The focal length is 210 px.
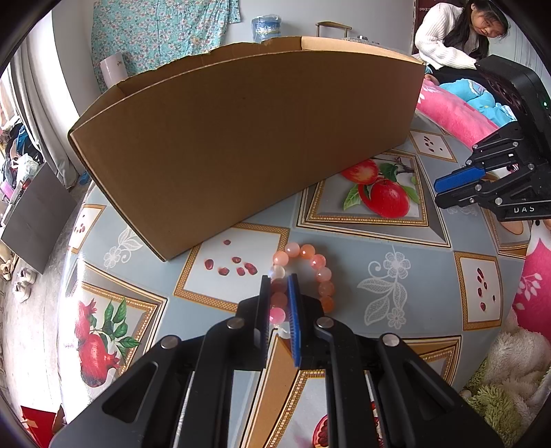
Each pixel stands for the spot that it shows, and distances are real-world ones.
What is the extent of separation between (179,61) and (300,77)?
0.715ft

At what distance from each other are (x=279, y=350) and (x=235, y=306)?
0.04 metres

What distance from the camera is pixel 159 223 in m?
0.11

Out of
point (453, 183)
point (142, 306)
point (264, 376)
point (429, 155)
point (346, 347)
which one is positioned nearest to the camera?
point (346, 347)

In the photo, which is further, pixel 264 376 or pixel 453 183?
pixel 453 183

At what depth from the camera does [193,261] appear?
141 millimetres

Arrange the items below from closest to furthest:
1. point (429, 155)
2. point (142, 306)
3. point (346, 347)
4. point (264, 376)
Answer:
point (346, 347)
point (264, 376)
point (142, 306)
point (429, 155)

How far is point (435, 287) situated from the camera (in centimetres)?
11.4

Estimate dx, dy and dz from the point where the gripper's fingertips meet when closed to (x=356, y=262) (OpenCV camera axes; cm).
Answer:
(5.4, -1.5, 0.2)

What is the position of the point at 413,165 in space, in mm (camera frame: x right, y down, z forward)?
(152, -74, 191)

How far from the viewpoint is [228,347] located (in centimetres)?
6.5

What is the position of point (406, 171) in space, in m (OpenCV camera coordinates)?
(0.137, -0.063, 0.185)

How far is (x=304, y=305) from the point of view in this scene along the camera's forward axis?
93 mm

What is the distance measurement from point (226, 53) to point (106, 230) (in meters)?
0.27

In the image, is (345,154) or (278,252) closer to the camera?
(278,252)

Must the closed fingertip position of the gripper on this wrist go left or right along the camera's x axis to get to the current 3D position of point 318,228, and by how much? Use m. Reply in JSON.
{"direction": "right", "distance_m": 0.031}

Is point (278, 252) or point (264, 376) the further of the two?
point (278, 252)

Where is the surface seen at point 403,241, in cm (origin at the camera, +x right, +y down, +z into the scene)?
(9.7, 0.7, 13.9)

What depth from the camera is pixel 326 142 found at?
14.3cm

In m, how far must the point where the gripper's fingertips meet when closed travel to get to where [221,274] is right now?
0.04

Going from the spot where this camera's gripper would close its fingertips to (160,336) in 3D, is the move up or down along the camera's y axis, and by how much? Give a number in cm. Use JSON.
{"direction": "down", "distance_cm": 3.2}

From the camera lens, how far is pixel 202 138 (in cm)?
9.1

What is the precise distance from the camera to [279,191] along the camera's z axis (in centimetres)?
15.6

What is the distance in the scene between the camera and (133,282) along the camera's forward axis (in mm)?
131

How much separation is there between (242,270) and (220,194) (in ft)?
0.16

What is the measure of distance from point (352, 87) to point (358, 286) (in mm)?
132

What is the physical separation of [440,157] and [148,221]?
31.4cm
